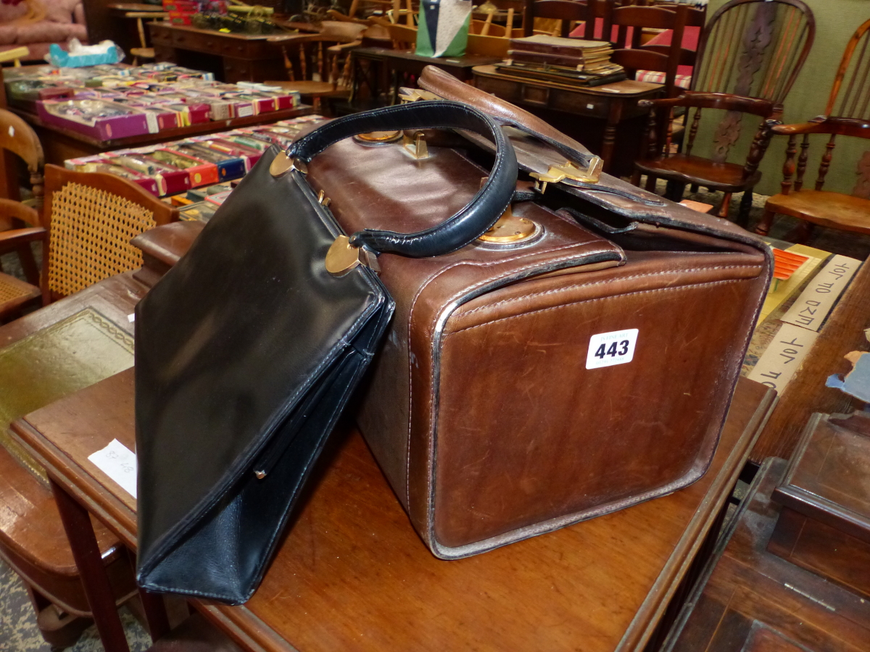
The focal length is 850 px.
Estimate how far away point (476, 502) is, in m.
0.541
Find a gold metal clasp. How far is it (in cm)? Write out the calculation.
Location: (569, 173)
Edge pixels: (533, 178), (603, 165)
Size in pixels = √((603 - 533)² + (178 - 165)²) = 71 px
Physical size ≈ 4.7 cm
Distance = focal length × physical size / size in pixels = 850 × 4.7 / 71 = 56.3 cm
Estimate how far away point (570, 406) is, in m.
0.537
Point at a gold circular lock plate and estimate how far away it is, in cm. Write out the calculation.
Location: (510, 230)
Edge pixels: (479, 238), (536, 225)
Size in pixels = √((536 - 479)² + (238 - 225)²) = 58 px
Physical size ≈ 3.7 cm
Distance = focal length × physical size / size in pixels = 850 × 3.7 / 58 = 54.2 cm
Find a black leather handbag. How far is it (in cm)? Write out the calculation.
Location: (268, 356)
Edge pixels: (143, 585), (404, 105)
Size in pixels = √((404 - 143)² + (585 - 105)²) = 546 px
Physical size ≈ 34.9 cm
Distance = focal length × physical size / size in pixels = 850 × 34.9 / 546 = 54.3 cm
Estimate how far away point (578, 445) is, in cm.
55.7
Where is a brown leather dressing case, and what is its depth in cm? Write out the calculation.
Location: (541, 342)
Edge pixels: (308, 178), (718, 432)
Size in pixels = √((718 - 308)² + (432 - 178)²) = 482 px
Physical size ≈ 30.7 cm
Distance = focal length × physical size / size in pixels = 850 × 30.7 / 482 = 54.1 cm
